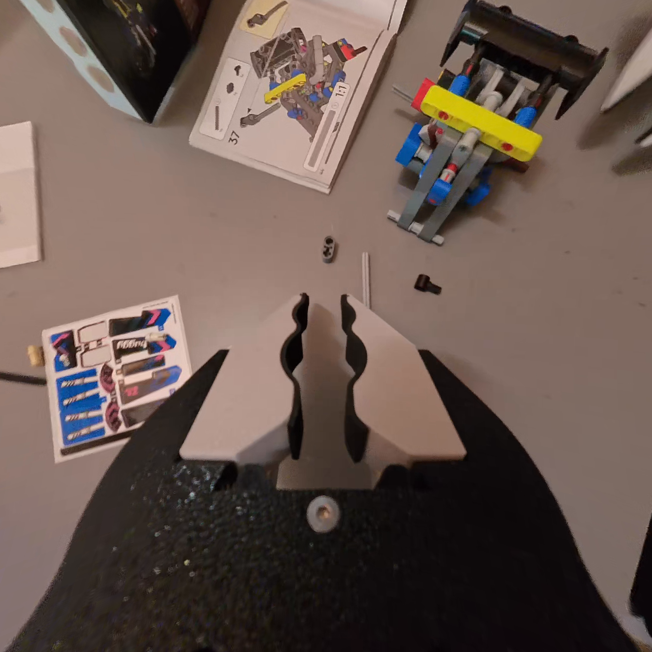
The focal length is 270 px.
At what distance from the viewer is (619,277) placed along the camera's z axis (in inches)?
6.75

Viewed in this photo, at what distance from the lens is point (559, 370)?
0.535ft

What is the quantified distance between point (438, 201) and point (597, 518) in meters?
0.19

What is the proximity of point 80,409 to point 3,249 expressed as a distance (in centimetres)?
11.7

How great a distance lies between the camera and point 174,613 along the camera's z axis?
0.129 feet

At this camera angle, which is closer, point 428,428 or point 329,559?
point 329,559

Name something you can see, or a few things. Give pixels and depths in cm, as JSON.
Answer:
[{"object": "partly built brick vehicle", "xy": [487, 134], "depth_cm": 12.2}, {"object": "sticker sheet", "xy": [112, 374], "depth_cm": 16.5}, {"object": "small black pin", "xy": [427, 284], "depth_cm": 16.6}, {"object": "dark box", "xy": [120, 46], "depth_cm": 15.3}, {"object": "grey worktop", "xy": [176, 218], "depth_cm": 18.1}, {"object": "small grey two-hole connector", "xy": [328, 250], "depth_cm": 17.2}]

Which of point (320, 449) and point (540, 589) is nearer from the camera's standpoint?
point (540, 589)

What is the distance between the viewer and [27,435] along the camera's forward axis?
15.9cm

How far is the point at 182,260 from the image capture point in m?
0.18

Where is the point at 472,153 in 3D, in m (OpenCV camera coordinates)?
(0.069, -0.082, 0.129)

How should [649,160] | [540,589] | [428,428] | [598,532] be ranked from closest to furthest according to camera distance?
[540,589]
[428,428]
[598,532]
[649,160]

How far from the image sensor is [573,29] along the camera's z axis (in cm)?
20.0

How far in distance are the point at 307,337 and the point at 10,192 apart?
221 millimetres

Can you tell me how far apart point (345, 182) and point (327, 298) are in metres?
0.08

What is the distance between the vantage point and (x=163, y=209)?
18.2 cm

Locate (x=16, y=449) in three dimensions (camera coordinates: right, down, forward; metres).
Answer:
(-0.179, 0.071, 0.158)

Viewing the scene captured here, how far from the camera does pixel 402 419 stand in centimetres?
7.2
